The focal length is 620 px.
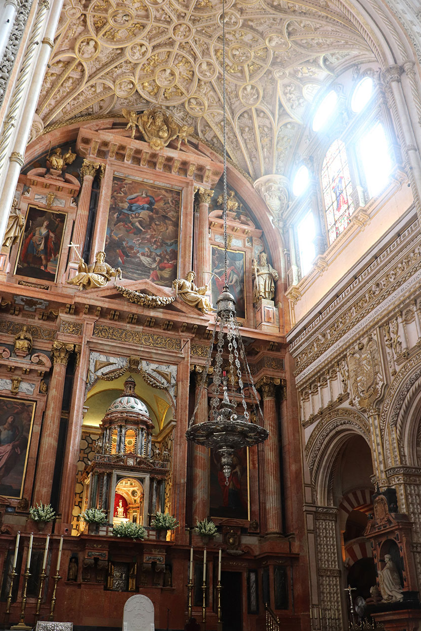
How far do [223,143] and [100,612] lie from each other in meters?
13.4

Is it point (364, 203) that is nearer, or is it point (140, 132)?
point (364, 203)

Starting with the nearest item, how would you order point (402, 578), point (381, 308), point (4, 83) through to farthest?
point (4, 83) < point (402, 578) < point (381, 308)

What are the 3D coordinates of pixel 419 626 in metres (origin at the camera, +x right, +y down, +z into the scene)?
(3.26, 4.87, 9.96)

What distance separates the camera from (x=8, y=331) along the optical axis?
14740mm

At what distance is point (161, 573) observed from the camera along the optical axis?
13.3 meters

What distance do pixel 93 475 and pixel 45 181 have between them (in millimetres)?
8056

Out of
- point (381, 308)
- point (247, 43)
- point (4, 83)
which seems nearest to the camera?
point (4, 83)

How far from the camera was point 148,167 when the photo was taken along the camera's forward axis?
18.4 metres

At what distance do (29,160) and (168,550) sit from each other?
36.1 feet

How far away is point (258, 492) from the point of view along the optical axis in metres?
15.2

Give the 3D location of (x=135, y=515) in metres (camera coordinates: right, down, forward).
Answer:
(-1.77, 4.73, 14.81)

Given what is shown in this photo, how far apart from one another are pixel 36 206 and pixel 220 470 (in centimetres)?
848

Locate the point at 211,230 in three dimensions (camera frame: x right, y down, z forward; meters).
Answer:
(0.03, -2.54, 18.50)

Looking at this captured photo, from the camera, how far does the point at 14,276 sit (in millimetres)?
15439

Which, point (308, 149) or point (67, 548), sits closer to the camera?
point (67, 548)

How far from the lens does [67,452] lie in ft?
44.8

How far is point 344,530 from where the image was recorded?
15490 millimetres

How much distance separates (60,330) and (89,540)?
4.84 meters

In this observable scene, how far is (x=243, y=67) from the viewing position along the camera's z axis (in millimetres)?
17466

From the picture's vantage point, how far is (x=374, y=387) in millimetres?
12200

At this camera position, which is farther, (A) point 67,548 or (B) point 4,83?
(A) point 67,548

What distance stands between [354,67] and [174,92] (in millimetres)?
5570
